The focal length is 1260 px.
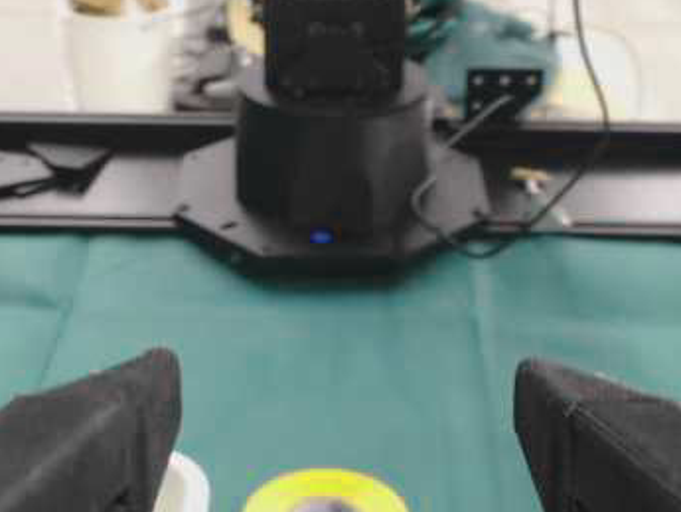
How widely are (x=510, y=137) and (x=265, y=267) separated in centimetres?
27.2

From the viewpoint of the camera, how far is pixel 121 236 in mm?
829

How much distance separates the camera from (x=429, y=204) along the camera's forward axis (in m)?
0.840

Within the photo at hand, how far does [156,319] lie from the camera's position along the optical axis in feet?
2.421

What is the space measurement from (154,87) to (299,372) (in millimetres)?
1973

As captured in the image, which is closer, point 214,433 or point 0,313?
point 214,433

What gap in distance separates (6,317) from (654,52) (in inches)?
113.77

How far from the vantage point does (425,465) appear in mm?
621

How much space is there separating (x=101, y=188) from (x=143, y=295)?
15.8 centimetres

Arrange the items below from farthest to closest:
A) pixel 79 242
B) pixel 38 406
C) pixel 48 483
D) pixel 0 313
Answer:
pixel 79 242, pixel 0 313, pixel 38 406, pixel 48 483

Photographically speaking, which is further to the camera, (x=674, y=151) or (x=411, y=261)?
(x=674, y=151)

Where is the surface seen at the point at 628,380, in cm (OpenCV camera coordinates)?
(16.0, 6.9, 69.5)

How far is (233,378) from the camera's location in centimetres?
68.5

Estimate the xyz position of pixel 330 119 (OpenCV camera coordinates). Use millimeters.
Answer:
(-6, -83, 771)

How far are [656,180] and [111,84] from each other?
1779 millimetres

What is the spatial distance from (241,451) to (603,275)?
0.295 meters

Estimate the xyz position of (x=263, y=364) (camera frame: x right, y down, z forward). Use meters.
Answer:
(-0.043, 0.061, 0.699)

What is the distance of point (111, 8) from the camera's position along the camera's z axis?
2.594 meters

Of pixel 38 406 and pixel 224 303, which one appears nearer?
pixel 38 406

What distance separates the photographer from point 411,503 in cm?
59.4

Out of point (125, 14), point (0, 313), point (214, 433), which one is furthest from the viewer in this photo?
point (125, 14)

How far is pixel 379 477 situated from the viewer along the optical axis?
612 mm

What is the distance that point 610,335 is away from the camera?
0.739m
